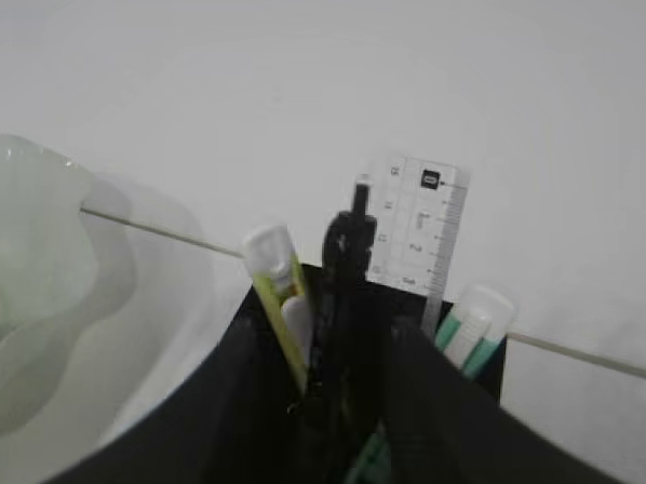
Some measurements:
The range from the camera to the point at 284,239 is 16 cm.
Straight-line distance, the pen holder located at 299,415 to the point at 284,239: 6 cm.
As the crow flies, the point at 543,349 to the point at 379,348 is 13 cm.
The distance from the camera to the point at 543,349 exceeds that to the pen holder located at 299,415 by 9 cm.
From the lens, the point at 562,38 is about 45 cm away.
